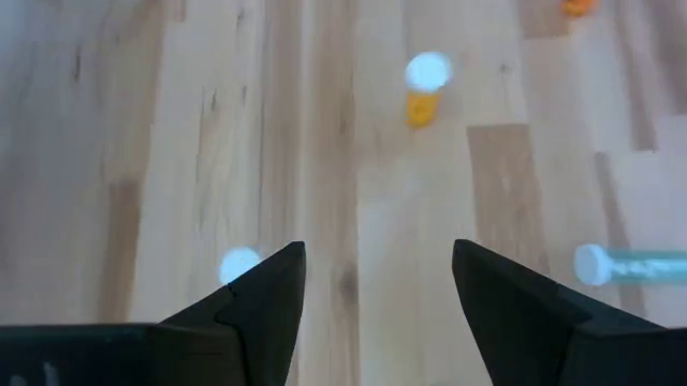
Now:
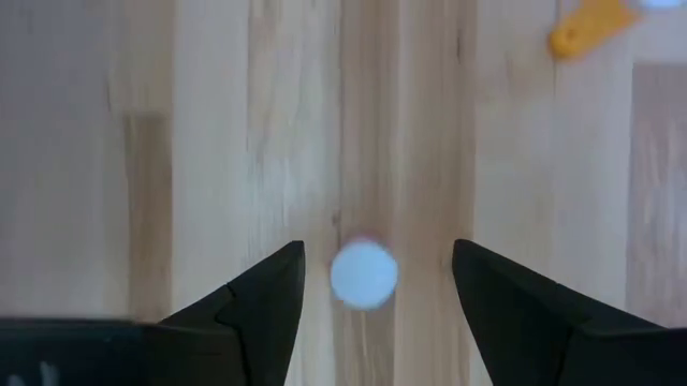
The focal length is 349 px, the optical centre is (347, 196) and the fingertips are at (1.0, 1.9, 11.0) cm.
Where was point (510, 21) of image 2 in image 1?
[377, 105]
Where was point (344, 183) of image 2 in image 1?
[261, 227]
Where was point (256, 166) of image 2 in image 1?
[199, 217]
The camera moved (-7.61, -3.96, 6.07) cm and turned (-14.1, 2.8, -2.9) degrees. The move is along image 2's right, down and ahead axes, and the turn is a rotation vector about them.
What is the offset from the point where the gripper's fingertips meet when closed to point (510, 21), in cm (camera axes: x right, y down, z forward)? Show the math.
Same point in image 1: (377, 105)
Lens distortion: small
Without the rotation = (377, 105) rotated by (14.1, -2.8, 2.9) degrees = (369, 7)
Parallax in x = 369 - 510 = -141 px
Pixels from centre = 369 - 347 = 22 px
Depth = (focal length × move right - pixels from centre × move ahead) / parallax = (349 × (-7.61) - 22 × 6.07) / (-141) = (-2655.89 - 133.54) / (-141) = -2789.43 / (-141) = 19.8 cm
Right of the camera ≈ 9.4 cm
Down from the camera ≈ -10.0 cm
From the fingertips = (right, down, depth) - fingertips = (9.4, -10.0, 19.8) - (1.0, 1.9, 11.0) = (8.4, -11.9, 8.8) cm
If I closed now, would that point be between the fingertips? no
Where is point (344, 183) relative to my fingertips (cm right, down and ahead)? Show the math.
Same point in image 1: (261, 227)
Lens distortion: small
Without the rotation = (261, 227) rotated by (14.1, -2.8, 2.9) degrees = (242, 135)
Parallax in x = 242 - 344 = -102 px
Pixels from centre = 242 - 347 = -105 px
Depth = (focal length × move right - pixels from centre × move ahead) / parallax = (349 × (-7.61) - (-105) × 6.07) / (-102) = (-2655.89 - (-637.35)) / (-102) = -2018.54 / (-102) = 19.8 cm
Right of the camera = (x - centre x) × depth / focal length = (344 - 347) × 19.8 / 349 = -0.2 cm
Down from the camera = (y - centre y) × depth / focal length = (183 - 196) × 19.8 / 349 = -0.7 cm
From the fingertips = (right, down, depth) - fingertips = (-0.2, -0.7, 19.8) - (1.0, 1.9, 11.0) = (-1.2, -2.6, 8.8) cm
If I closed now, would that point be between the fingertips? no
